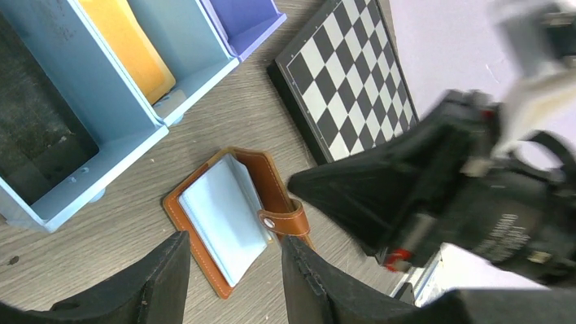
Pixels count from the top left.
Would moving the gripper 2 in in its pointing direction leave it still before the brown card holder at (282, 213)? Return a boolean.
true

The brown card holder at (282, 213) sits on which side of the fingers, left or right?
Confirmed: right.

